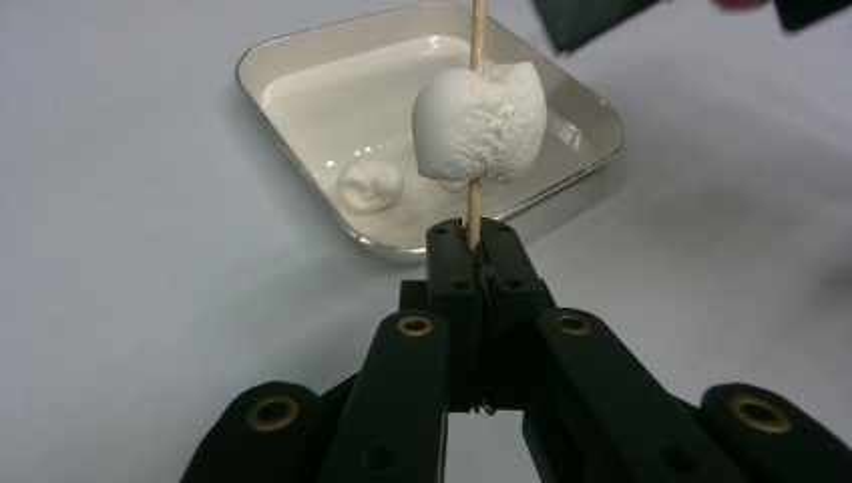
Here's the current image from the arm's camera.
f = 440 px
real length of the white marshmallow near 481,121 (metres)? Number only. 0.032
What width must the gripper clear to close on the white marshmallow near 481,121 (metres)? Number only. 0.023
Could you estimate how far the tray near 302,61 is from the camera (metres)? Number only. 0.235
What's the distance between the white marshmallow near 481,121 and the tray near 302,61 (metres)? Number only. 0.172
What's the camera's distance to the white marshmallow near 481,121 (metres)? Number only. 0.100
